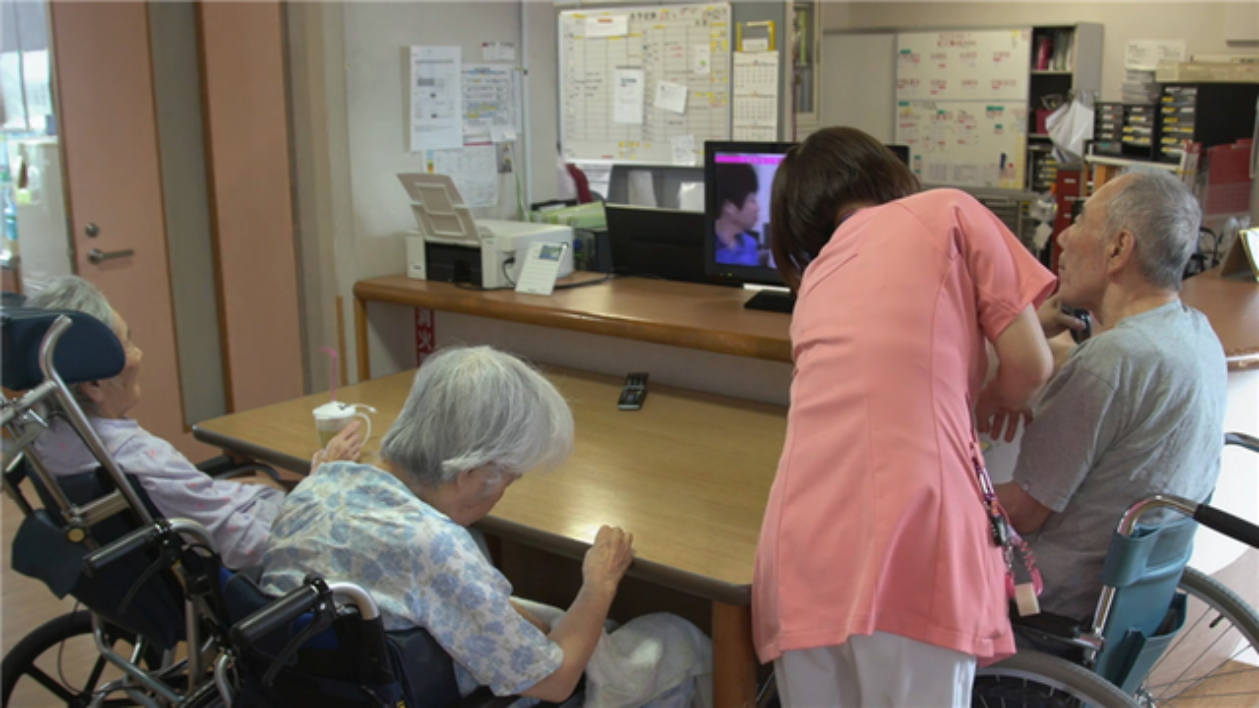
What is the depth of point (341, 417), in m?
2.283
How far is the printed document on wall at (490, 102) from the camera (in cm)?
353.5
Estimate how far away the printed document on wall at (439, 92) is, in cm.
334.0
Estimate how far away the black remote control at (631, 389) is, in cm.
262.6
